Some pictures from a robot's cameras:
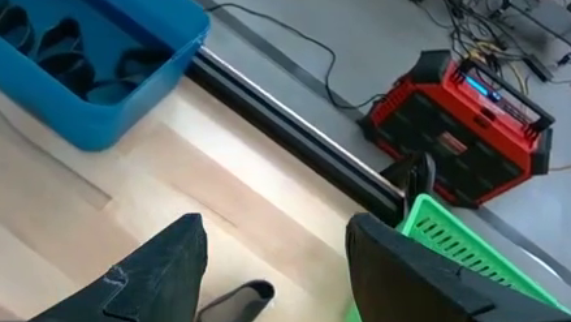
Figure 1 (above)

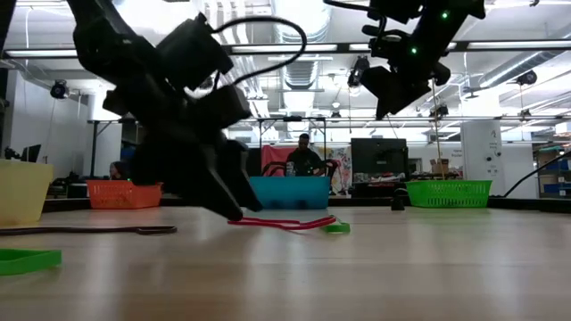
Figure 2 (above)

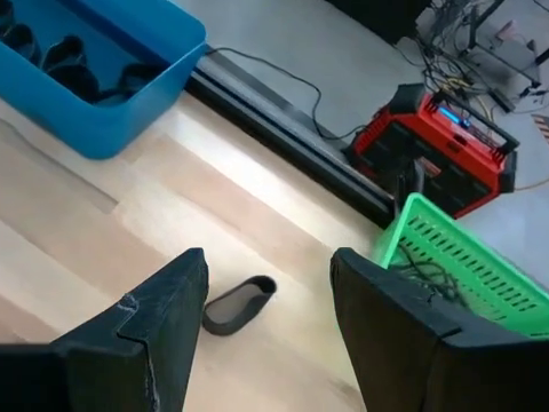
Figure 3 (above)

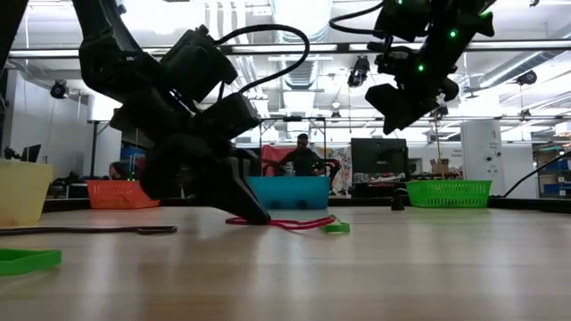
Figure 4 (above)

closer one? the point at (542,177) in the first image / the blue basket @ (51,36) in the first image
The blue basket @ (51,36) in the first image.
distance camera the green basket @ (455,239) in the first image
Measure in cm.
Approx. 33.0cm.
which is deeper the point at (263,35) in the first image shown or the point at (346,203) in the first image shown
The point at (263,35) in the first image shown.
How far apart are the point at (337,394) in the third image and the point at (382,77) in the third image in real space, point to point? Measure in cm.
Approx. 213.0cm.
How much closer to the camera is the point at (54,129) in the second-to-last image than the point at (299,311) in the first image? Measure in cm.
4.5cm.
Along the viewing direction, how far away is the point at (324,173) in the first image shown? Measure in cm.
Approx. 36.2cm.
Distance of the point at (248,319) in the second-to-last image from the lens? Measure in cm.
Approx. 24.6cm.
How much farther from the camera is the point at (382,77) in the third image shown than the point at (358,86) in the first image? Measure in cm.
29.8cm.
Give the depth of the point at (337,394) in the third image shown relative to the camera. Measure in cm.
Approx. 25.4cm.
